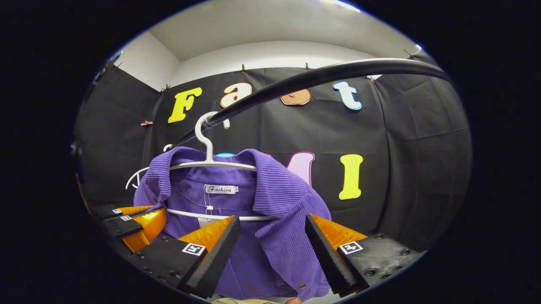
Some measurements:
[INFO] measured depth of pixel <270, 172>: 18 centimetres
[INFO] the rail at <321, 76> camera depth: 9 centimetres
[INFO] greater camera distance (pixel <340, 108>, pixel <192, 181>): Pixel <340, 108>
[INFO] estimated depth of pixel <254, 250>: 18 centimetres
